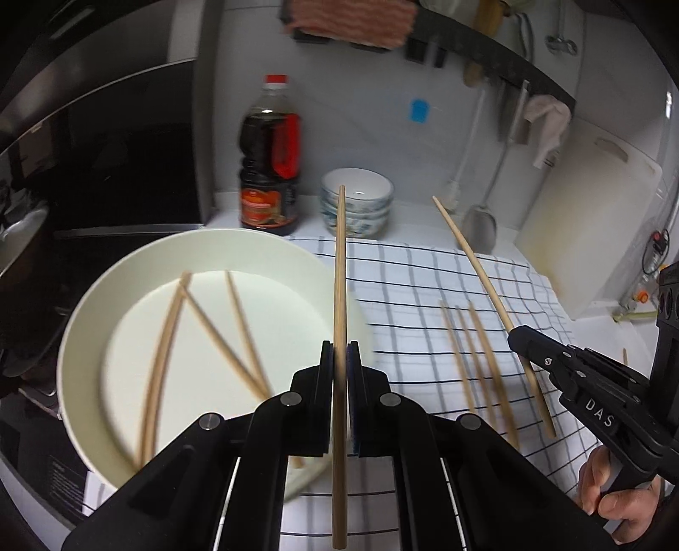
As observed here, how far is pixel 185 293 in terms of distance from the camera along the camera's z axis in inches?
10.36

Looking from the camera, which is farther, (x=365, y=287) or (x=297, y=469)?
(x=365, y=287)

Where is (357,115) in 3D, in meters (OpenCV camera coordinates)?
(0.030, -0.290, 0.382)

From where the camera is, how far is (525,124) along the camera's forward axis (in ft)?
1.105

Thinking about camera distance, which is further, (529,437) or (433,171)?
(433,171)

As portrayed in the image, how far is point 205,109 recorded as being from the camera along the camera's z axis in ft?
1.018

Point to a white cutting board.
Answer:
[594,221]

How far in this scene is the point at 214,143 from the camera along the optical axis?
38.5 cm

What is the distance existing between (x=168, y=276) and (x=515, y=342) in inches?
14.18

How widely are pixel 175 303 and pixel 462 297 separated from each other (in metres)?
0.399

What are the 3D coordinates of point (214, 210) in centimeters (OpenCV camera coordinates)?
(-24.7, -14.5, 45.7)

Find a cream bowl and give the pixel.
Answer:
(85, 305)

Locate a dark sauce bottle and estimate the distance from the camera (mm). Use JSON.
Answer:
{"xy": [270, 170], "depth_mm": 347}

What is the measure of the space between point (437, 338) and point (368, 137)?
354 mm

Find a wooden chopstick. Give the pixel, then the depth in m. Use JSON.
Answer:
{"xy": [340, 271], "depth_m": 0.154}

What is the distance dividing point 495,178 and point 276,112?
40.7 cm

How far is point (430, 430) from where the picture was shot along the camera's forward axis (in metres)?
0.063

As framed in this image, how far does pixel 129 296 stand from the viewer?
230mm

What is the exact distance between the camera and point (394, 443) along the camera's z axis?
0.214 feet

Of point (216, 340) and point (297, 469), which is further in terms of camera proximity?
point (216, 340)

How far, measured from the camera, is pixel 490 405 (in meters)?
0.245
